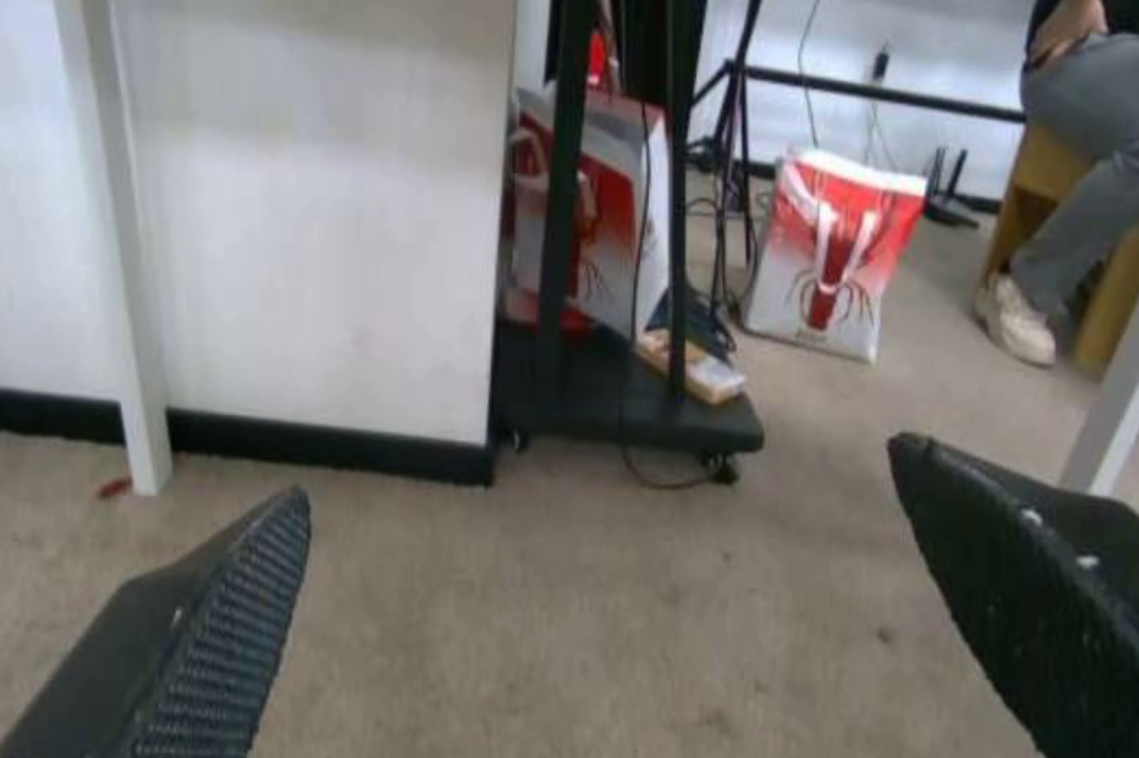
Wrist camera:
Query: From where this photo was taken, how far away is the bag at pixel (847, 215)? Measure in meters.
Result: 1.44 m
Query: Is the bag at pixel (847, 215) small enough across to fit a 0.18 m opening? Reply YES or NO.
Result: NO
